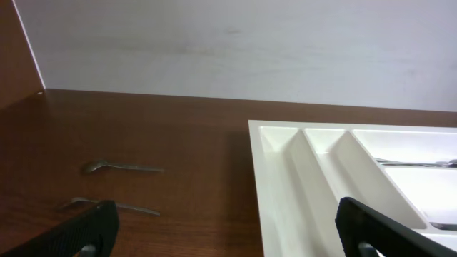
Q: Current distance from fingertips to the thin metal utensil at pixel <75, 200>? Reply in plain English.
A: 30.4cm.
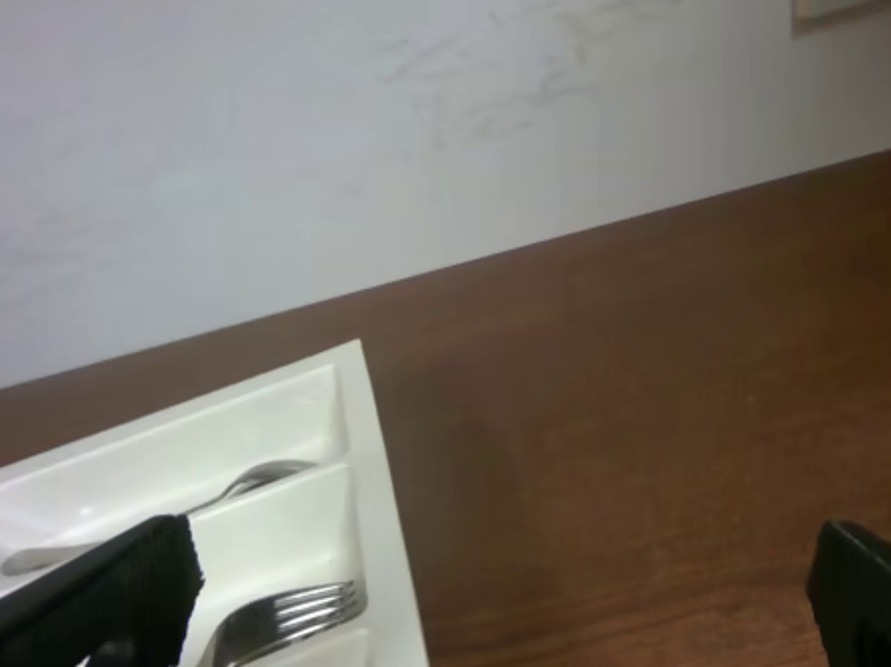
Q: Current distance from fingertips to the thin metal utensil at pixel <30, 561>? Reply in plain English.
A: 41.2cm.
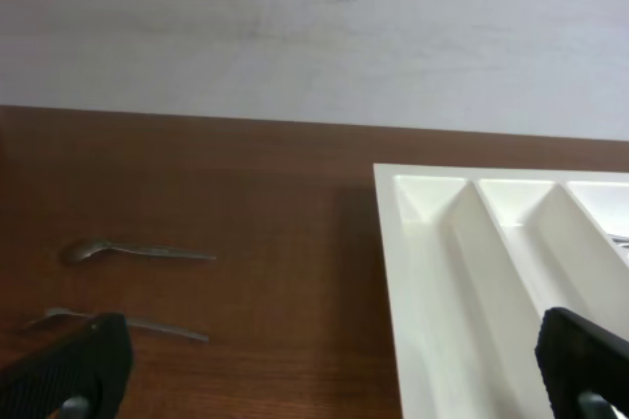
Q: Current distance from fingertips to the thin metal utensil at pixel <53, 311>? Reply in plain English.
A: 30.4cm.
